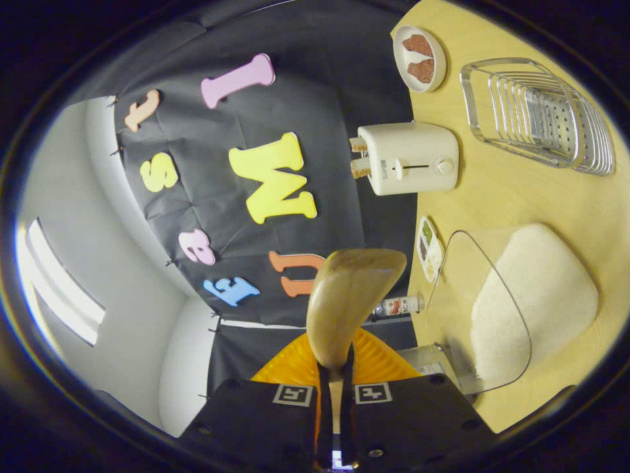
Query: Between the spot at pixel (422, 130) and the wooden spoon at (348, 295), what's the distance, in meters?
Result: approx. 0.368 meters
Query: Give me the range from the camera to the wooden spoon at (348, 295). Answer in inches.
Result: approx. 3.3 inches
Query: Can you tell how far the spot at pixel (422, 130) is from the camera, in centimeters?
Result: approx. 29.6 centimeters
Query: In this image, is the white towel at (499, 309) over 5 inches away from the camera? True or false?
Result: true
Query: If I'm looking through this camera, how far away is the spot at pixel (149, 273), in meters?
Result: approx. 1.359 meters
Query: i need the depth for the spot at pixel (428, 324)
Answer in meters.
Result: approx. 0.576 meters
